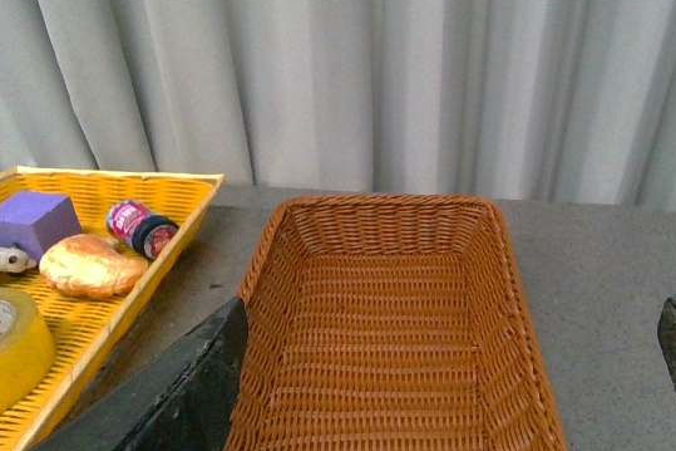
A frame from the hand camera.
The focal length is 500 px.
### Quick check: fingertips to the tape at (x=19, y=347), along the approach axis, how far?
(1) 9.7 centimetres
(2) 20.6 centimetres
(2) 20.6 centimetres

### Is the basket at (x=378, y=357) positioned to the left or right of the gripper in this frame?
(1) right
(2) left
(2) left

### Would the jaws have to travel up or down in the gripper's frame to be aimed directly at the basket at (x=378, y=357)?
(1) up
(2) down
(2) down

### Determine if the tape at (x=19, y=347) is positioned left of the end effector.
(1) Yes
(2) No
(1) Yes

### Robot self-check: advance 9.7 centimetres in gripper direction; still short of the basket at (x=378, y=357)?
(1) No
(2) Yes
(2) Yes

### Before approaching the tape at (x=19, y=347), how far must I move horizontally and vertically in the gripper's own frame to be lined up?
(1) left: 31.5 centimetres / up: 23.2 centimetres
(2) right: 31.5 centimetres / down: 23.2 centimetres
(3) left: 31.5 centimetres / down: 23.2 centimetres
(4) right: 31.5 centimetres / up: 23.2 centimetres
(3) left: 31.5 centimetres / down: 23.2 centimetres

